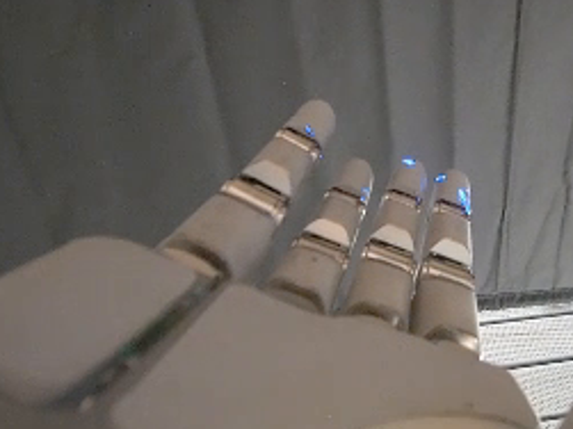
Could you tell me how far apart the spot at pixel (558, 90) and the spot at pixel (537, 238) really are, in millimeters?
About 218mm, straight-line.
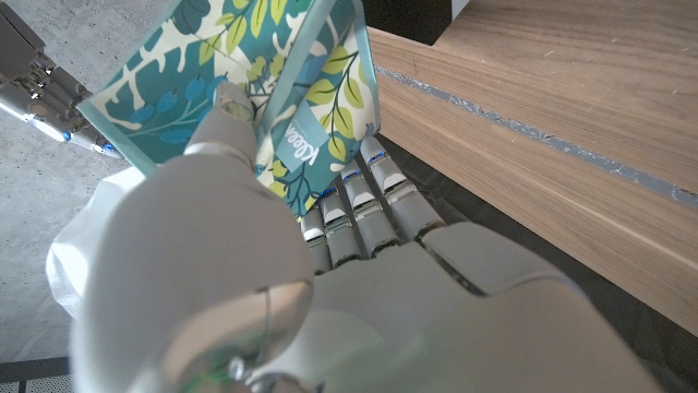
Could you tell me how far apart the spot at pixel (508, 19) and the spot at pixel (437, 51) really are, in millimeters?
About 101mm, straight-line.
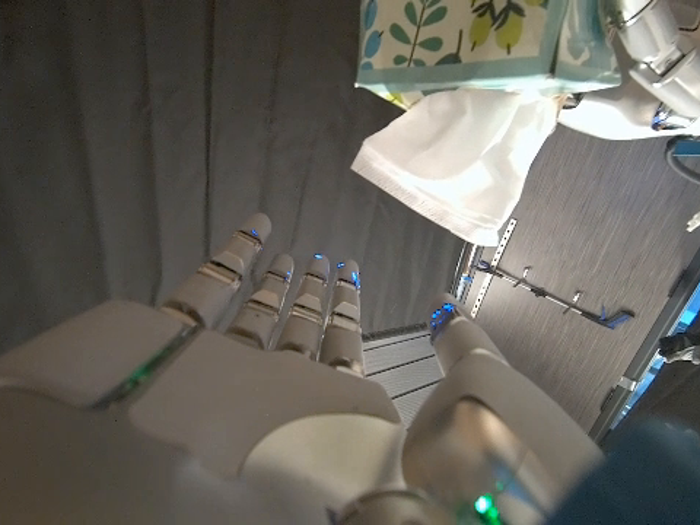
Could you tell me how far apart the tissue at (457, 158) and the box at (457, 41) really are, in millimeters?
About 44mm, straight-line.
